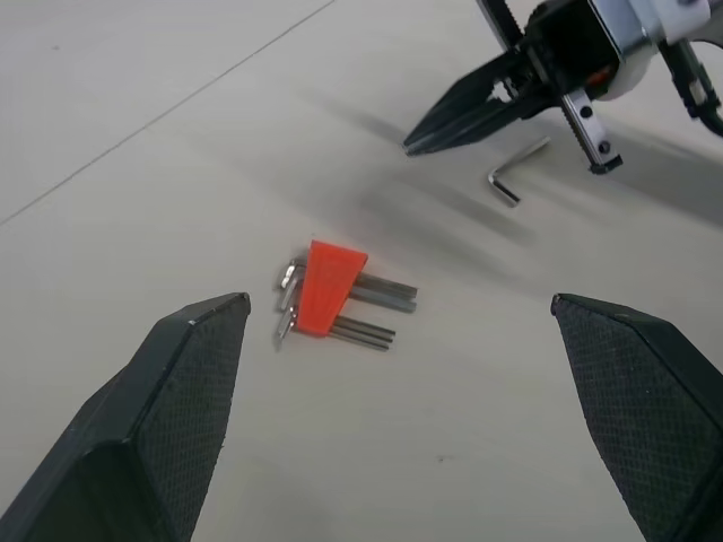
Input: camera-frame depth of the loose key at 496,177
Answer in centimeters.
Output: 27.0cm
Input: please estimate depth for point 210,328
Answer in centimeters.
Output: 8.0cm
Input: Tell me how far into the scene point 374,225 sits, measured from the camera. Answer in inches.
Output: 9.5in
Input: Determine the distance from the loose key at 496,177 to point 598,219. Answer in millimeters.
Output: 63mm
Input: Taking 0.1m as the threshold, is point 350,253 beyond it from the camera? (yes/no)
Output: Yes
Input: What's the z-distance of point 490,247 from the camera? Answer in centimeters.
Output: 24.1cm
